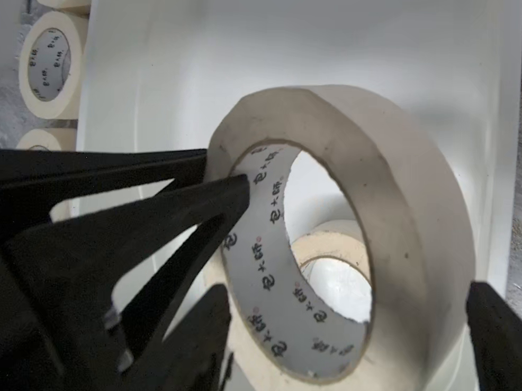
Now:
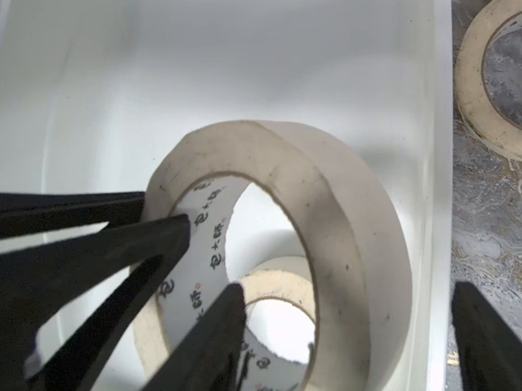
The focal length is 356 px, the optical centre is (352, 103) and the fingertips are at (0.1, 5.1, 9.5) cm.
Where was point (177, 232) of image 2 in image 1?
[236, 194]
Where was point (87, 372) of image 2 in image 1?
[160, 319]
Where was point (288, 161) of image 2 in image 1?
[342, 133]
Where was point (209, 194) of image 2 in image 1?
[267, 156]
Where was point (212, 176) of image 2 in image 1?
[268, 143]
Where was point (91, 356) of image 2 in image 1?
[164, 304]
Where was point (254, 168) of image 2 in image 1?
[309, 139]
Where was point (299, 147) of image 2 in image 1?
[353, 118]
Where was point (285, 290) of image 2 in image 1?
[342, 252]
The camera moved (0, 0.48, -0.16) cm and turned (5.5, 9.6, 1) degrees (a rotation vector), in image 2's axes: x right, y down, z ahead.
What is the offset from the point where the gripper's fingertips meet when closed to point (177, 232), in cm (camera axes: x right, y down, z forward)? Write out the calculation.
Match in image 1: (236, 194)
Lens distortion: small, but non-square pixels can throw off triangulation
Depth by eye ≈ 14.2 cm
Right of the camera ≈ -7.0 cm
Down from the camera ≈ 4.8 cm
From the fingertips = (right, down, depth) − fingertips = (-7.0, 4.8, 14.2) − (0.1, 5.1, 9.5) = (-7.1, -0.3, 4.7) cm
Between the fingers? no
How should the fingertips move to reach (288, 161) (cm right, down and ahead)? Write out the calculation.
Match in image 1: (342, 133)
Lens distortion: small
Corrected for the turn = (342, 133) rotated by (-5.5, -9.6, -1) degrees = (282, 170)
Shift in y = 170 − 161 = 9 px, too small to triangulate
Depth by eye ≈ 12.3 cm
Right of the camera = (x − centre x) × depth ÷ focal length = (288 − 352) × 12.3 ÷ 356 = -2.2 cm
Down from the camera = (y − centre y) × depth ÷ focal length = (161 − 103) × 12.3 ÷ 356 = 2.0 cm
From the fingertips = (right, down, depth) − fingertips = (-2.2, 2.0, 12.3) − (0.1, 5.1, 9.5) = (-2.3, -3.1, 2.8) cm
Between the fingers? no
